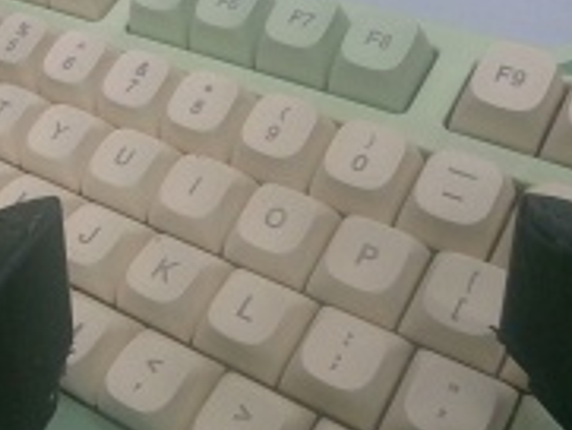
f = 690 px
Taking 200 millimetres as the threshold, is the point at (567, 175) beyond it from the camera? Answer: no
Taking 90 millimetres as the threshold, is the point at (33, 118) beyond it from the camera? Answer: yes
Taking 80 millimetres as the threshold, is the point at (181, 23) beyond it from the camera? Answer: yes
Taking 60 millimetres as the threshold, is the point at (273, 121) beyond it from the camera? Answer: yes
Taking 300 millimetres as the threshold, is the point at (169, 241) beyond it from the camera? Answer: no
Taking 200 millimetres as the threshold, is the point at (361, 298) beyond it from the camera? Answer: no
